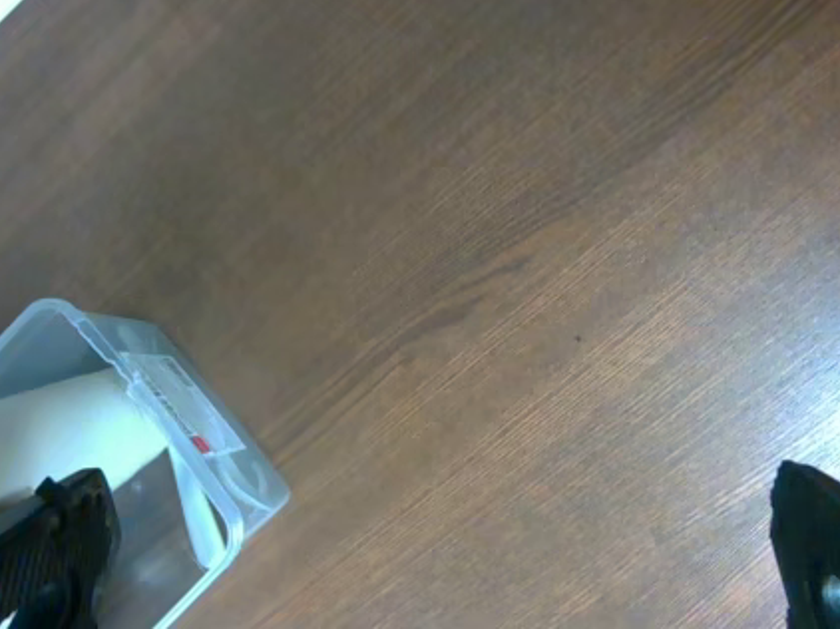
**What move in the plane normal to the approach direction makes the tool tip face the container at (190, 548) head-on? Roughly is fine. Reply in plain English.**
Correction is 16 cm left and 28 cm down.

**How deep is the container at (190, 548) relative to the fingertips, in the gripper's pointing direction? Roughly is fine. Reply in plain English.**
The container at (190, 548): 24 cm.

